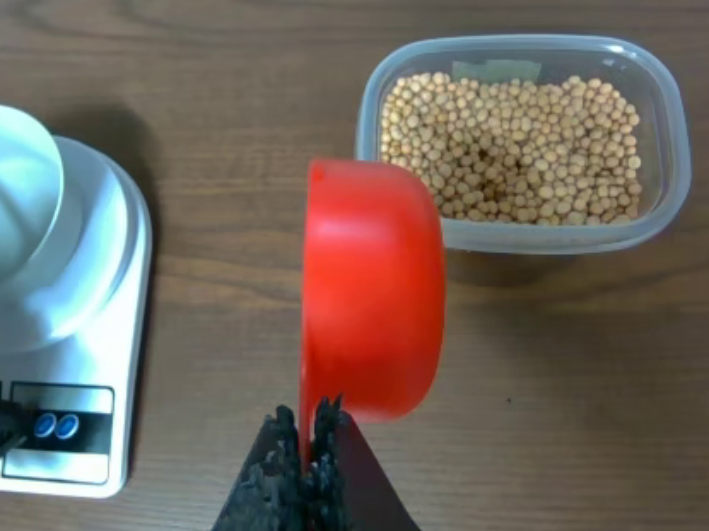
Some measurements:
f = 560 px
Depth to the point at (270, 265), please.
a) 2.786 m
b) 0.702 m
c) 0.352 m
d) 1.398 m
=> c
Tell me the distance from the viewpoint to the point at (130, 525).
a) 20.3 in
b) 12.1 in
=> b
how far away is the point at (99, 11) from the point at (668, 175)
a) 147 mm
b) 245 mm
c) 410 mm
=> c
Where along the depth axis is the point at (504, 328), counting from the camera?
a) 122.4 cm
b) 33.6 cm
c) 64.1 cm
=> b
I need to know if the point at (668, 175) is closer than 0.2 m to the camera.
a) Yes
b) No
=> b
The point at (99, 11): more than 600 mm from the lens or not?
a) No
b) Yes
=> a
